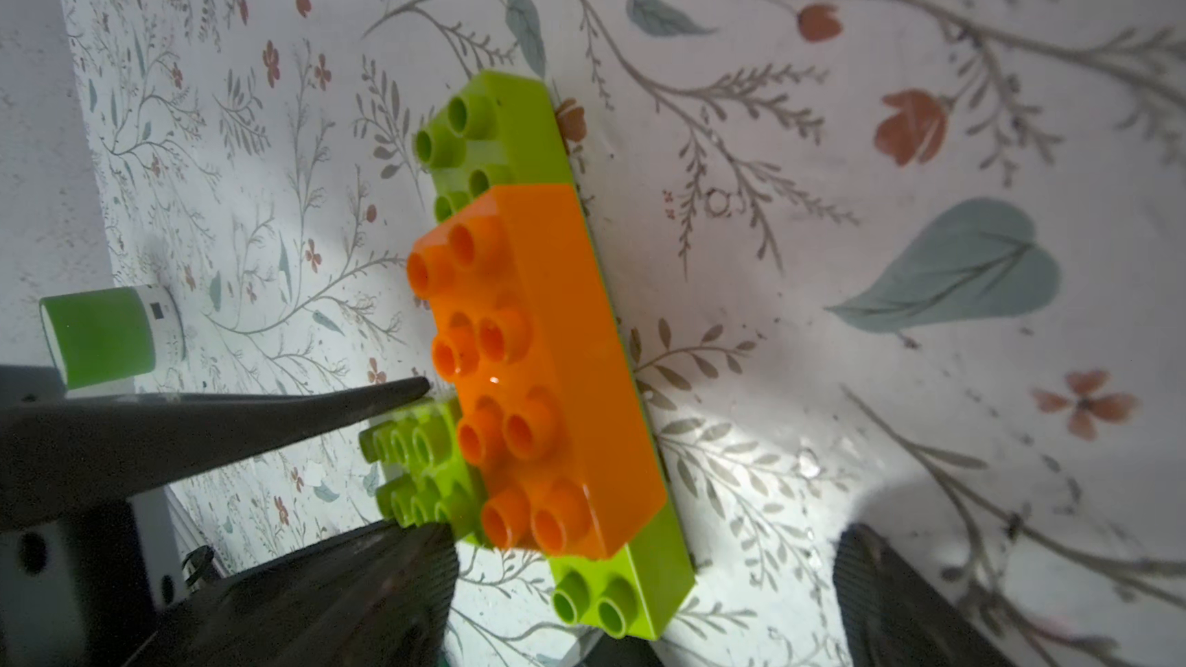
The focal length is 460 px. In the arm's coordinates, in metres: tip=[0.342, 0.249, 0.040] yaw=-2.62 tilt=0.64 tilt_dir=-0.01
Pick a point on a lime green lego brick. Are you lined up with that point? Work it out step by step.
Lime green lego brick: pixel (624, 593)
Where the gripper would land if lowered vertically: (702, 493)
Offset right in the picture ≈ -0.009 m
Offset up in the picture ≈ -0.016 m
Picture right, in the arm's axes = (cos(yaw), sin(yaw)) = (cos(-2.62), sin(-2.62)) = (-0.867, -0.498)
Picture up, in the arm's axes = (-sin(yaw), cos(yaw)) = (0.498, -0.867)
Move = offset right · picture right + offset up · picture up = -0.009 · (-0.867, -0.498) + (-0.016) · (0.498, -0.867) = (0.000, 0.018) m
Target = tip + move = (0.342, 0.249) + (0.000, 0.018) = (0.342, 0.267) m
Distance to move = √(0.000² + 0.018²) = 0.018 m
Lined up (within 0.02 m)? 0.018 < 0.02, so yes
